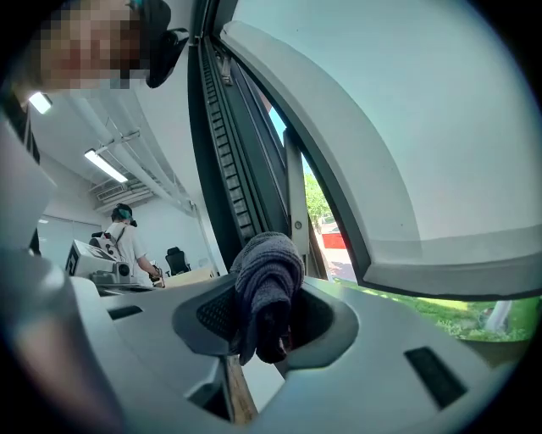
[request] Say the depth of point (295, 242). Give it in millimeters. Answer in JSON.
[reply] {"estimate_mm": 167}
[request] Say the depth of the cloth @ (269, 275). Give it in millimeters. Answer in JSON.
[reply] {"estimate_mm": 74}
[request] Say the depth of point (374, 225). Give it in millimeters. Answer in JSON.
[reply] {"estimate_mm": 175}
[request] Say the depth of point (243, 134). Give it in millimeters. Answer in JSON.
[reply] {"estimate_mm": 156}
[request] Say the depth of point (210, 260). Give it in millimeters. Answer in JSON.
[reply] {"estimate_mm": 3526}
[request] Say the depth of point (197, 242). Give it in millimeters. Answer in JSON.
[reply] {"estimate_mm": 3547}
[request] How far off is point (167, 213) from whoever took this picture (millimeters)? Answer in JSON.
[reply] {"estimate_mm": 3414}
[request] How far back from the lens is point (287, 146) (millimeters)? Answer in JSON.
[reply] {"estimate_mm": 189}
